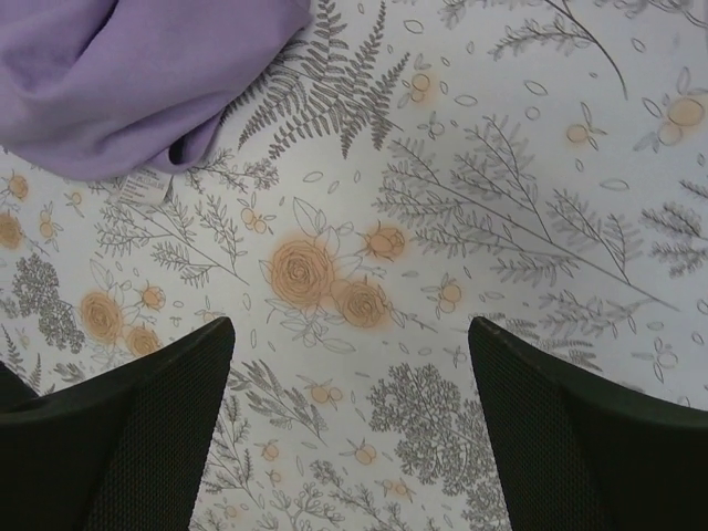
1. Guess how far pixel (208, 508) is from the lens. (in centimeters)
32.5 centimeters or so.
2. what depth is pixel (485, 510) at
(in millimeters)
252 millimeters.
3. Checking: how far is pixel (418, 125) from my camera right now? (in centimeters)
Maybe 22.2 centimeters.
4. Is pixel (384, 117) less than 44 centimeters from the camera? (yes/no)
yes
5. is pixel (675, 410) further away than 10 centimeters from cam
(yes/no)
no
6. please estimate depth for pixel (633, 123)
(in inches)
About 7.6 inches from the camera.
